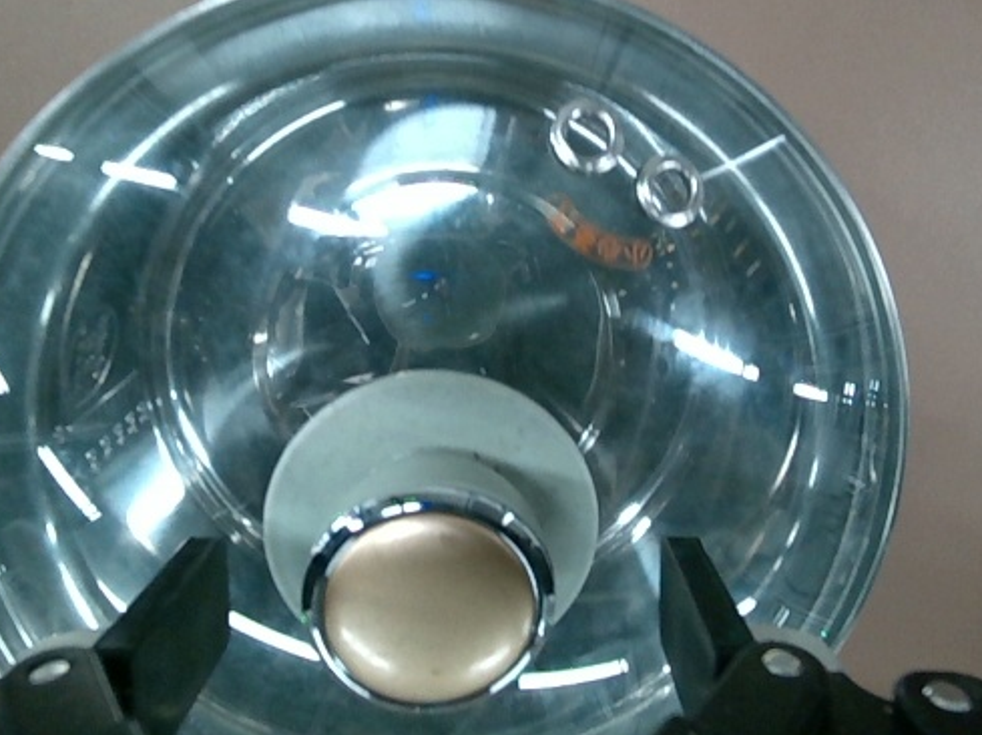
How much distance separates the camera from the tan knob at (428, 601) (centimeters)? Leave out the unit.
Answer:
13.3
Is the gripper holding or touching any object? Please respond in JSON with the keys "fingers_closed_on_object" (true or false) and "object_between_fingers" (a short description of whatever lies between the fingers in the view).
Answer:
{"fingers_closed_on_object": false, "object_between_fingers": "round tan knob with a shiny metallic rim"}
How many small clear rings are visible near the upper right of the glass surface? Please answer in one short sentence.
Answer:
There are two small clear rings visible.
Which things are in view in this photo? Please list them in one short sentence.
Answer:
The view shows a clear round glass lid or dish, a knob with a metallic rim on a pale round base, an orange marking, small ring shapes, a brownish surface and two black gripper fingers.
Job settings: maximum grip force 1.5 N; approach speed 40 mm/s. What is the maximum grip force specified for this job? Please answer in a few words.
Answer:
1.5 N
